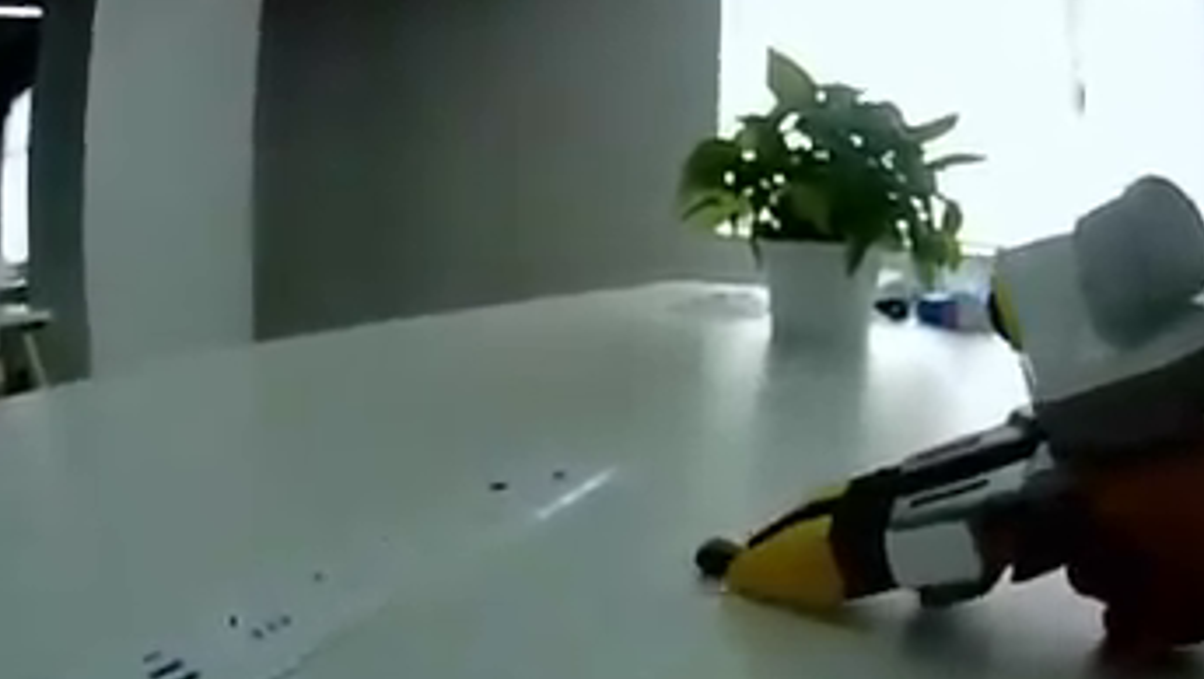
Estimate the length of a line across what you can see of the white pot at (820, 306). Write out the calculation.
Real span ≈ 12.3 cm
Opposite edges: (771, 295), (873, 295)
Span in pixels = 873 - 771 = 102 px
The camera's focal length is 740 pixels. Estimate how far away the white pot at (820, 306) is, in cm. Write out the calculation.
Depth = focal length * real span / span in pixels = 740 * 12.3 / 102 = 89.2 cm
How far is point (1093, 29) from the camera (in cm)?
167.9
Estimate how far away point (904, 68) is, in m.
1.978
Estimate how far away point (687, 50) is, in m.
2.164
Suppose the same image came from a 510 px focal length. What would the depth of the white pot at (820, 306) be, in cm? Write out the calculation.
Depth = focal length * real span / span in pixels = 510 * 12.3 / 102 = 61.5 cm
